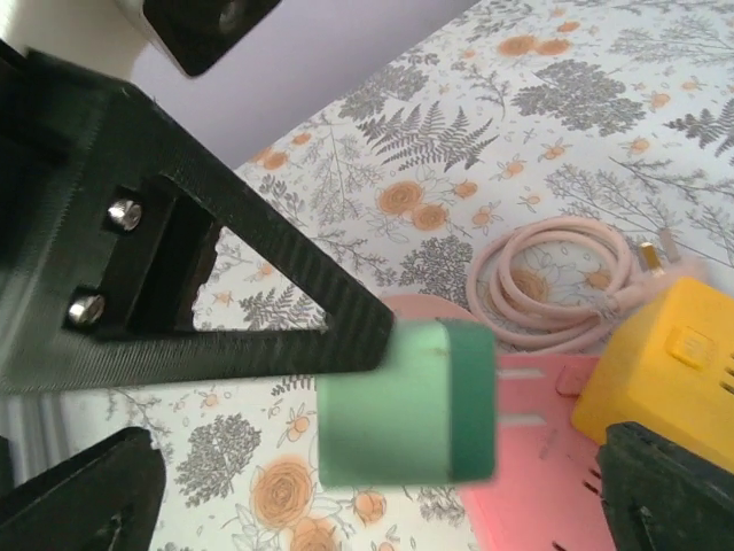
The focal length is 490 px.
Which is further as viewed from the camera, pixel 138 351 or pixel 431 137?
pixel 431 137

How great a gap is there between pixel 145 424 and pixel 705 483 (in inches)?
14.84

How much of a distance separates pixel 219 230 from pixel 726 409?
0.18 m

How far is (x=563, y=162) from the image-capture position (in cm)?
39.1

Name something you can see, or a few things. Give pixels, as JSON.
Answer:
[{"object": "coiled pink cable", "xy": [563, 276]}]

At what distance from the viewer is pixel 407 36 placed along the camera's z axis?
646 mm

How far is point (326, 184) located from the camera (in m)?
0.48

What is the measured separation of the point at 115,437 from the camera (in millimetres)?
85

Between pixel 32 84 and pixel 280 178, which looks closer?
pixel 32 84

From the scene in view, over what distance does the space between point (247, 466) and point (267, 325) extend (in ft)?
0.36

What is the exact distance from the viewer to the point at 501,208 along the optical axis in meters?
0.38

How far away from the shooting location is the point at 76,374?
0.10 m

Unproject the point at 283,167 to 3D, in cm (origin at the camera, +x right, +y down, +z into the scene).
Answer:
(-8.8, -11.5, 52.4)

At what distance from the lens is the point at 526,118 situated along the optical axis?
1.445 ft

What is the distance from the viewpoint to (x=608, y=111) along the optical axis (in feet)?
1.35

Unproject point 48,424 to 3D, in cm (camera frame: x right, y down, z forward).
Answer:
(-25.8, 12.0, 39.9)

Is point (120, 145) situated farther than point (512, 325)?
No

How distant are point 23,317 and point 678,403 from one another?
0.19 meters
